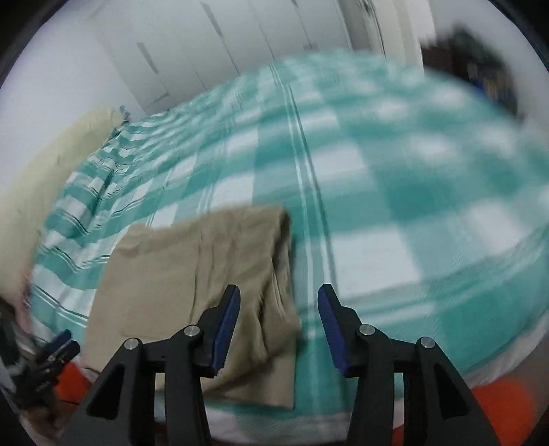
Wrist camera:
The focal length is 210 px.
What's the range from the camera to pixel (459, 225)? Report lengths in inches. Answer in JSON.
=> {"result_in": 7.1}
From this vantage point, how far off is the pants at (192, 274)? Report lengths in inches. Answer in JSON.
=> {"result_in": 9.8}
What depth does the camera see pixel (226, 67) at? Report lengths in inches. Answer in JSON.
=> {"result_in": 61.6}
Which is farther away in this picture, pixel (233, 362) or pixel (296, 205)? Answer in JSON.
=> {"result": "pixel (296, 205)"}
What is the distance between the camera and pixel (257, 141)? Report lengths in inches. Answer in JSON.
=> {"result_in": 17.5}
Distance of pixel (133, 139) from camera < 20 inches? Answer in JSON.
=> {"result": false}
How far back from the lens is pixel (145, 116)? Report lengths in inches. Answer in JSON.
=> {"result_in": 70.1}
